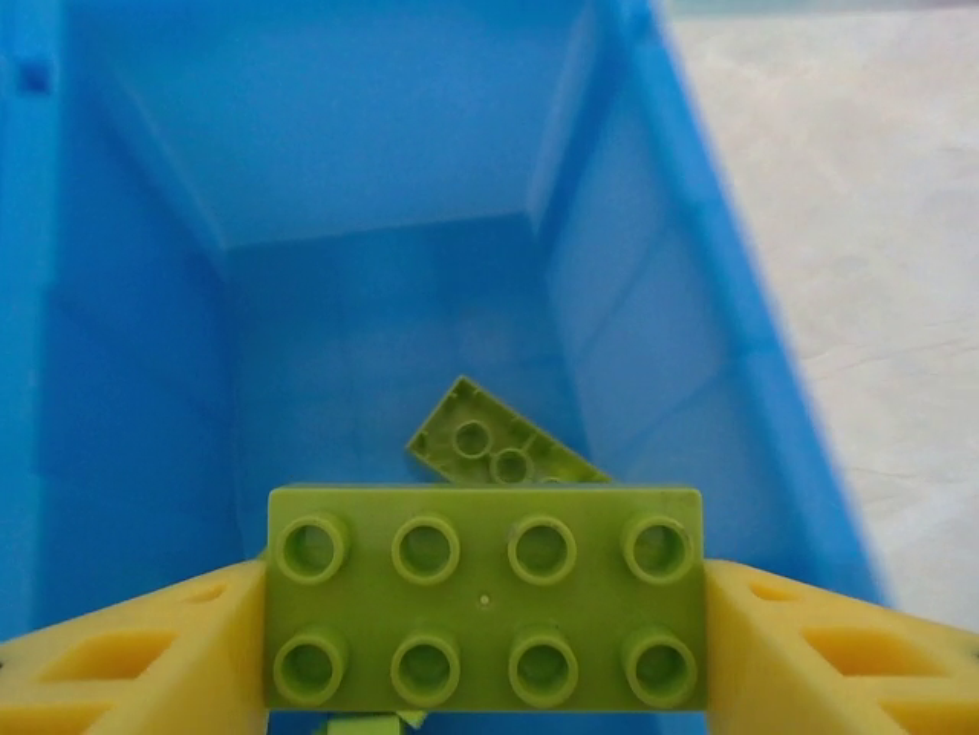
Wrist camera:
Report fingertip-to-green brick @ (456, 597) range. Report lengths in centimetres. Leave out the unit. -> 1.1
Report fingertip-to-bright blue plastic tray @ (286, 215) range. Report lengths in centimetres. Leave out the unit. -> 17.7
